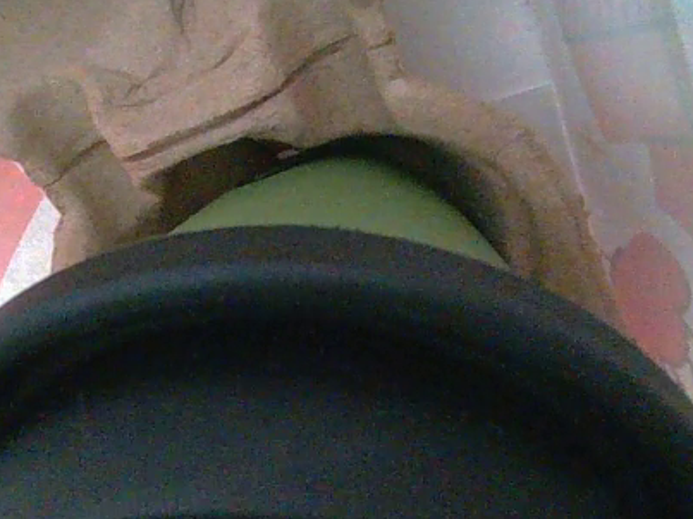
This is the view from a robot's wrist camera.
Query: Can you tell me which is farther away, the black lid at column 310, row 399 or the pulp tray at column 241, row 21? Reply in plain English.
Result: The pulp tray is deeper.
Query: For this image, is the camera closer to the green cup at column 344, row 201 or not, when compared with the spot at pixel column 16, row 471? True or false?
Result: false
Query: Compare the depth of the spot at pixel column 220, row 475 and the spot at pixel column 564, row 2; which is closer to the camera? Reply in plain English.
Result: The spot at pixel column 220, row 475 is the nearer one.
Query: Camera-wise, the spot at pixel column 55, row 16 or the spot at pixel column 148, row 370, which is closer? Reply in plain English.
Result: The spot at pixel column 148, row 370, I think.
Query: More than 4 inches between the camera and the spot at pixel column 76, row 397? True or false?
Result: false
